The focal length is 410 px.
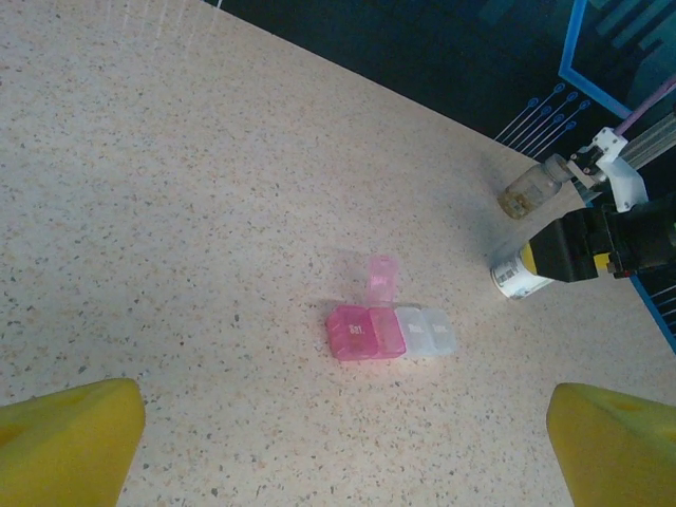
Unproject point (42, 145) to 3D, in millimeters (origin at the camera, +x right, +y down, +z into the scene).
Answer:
(-201, -73, 277)

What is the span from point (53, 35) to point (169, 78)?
0.091 m

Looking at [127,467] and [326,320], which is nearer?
[127,467]

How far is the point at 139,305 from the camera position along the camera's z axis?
0.253 metres

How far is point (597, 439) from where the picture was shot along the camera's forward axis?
76mm

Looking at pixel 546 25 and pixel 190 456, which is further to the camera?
pixel 546 25

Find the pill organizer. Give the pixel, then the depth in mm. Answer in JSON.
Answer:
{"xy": [386, 333], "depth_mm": 317}

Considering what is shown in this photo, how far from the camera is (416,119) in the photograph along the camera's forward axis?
61.0 centimetres

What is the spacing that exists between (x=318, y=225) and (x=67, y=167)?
0.646 ft

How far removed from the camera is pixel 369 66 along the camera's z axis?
58.4cm

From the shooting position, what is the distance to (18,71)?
0.299m

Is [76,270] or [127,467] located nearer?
[127,467]

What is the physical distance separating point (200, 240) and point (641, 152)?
846mm

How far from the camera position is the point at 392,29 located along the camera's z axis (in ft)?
1.790

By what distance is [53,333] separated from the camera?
22.1 centimetres

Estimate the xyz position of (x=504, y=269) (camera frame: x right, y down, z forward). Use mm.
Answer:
(190, 19, 468)

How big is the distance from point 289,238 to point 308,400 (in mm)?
135

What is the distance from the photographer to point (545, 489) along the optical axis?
0.344 metres
